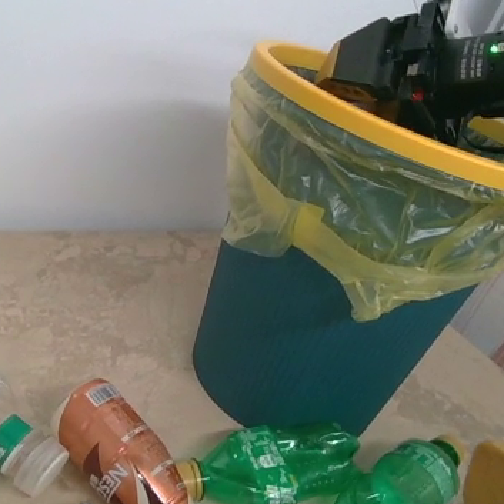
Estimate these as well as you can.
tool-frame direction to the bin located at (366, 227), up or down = down
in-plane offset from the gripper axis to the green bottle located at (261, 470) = 6 centimeters to the right / 26 centimeters down
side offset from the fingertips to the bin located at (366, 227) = 12 centimeters to the right
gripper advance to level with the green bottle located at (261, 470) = 25 centimeters
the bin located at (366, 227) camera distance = 37 centimeters
